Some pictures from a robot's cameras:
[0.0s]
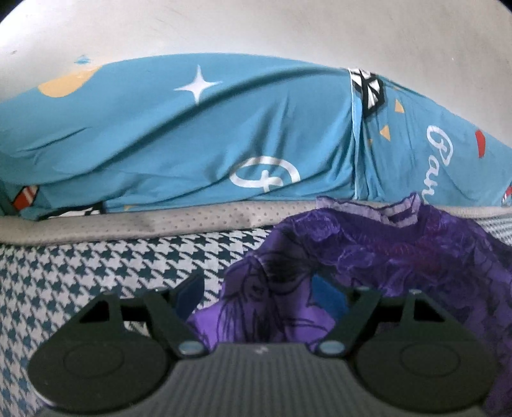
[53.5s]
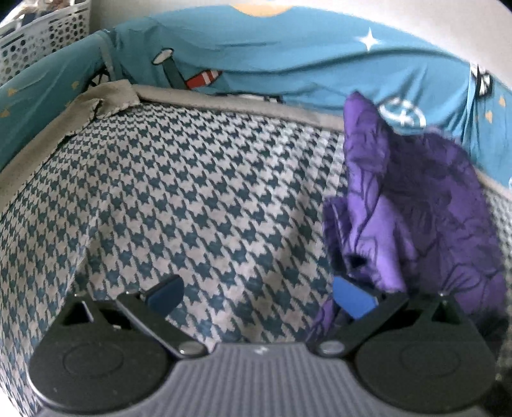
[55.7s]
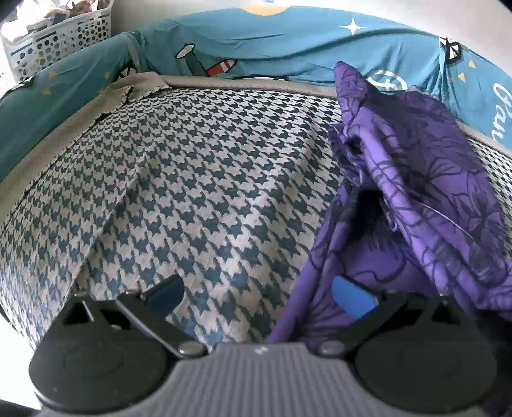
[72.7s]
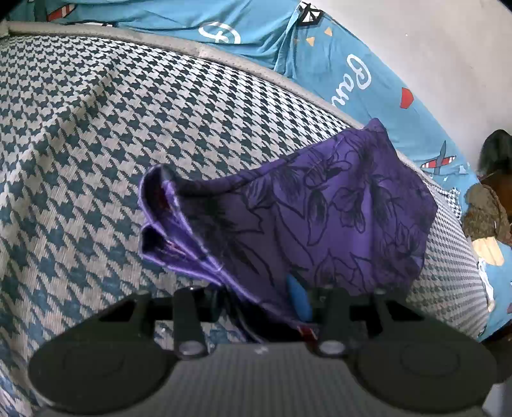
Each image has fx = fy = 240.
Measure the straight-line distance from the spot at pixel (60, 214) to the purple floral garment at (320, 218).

About 21.7 centimeters.

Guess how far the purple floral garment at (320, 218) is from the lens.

About 21.5 centimeters.

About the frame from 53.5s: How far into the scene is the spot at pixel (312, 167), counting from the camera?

About 25.3 centimeters.

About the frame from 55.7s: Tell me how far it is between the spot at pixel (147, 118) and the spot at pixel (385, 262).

About 35.8 centimeters.

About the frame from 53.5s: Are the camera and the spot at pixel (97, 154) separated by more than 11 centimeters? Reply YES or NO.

YES.

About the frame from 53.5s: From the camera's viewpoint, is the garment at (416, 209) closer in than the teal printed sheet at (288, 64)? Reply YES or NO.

YES.

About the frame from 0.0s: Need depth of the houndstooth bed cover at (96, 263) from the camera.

About 19.3 centimeters.

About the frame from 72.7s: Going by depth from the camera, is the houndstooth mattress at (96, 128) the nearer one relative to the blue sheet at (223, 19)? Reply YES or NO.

YES.

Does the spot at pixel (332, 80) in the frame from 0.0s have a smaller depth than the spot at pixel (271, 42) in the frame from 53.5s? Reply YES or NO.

YES.

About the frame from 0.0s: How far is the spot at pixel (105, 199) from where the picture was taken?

About 23.0 centimeters.

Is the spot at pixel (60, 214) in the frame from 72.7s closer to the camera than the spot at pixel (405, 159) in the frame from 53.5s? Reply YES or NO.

YES.

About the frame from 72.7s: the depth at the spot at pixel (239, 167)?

About 23.1 centimeters.

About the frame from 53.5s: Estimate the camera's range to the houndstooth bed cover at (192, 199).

About 22.6 centimeters.

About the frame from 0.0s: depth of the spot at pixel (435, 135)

About 28.4 centimeters.

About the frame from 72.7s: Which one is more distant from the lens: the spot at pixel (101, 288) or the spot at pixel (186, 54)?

The spot at pixel (186, 54).

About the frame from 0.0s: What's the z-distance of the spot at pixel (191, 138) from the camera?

About 22.6 centimeters.

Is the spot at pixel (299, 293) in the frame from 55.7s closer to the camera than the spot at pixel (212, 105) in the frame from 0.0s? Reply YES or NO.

YES.

